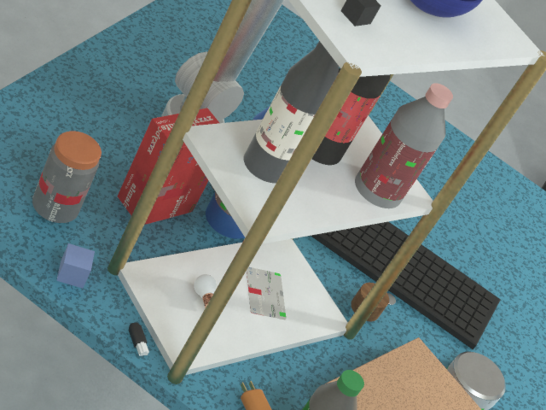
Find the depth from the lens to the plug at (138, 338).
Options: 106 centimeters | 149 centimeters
149 centimeters
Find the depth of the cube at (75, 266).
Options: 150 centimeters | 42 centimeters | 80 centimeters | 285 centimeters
150 centimeters
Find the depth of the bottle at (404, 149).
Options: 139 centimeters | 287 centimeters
139 centimeters
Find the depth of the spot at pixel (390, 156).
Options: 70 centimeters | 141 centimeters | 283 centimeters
141 centimeters
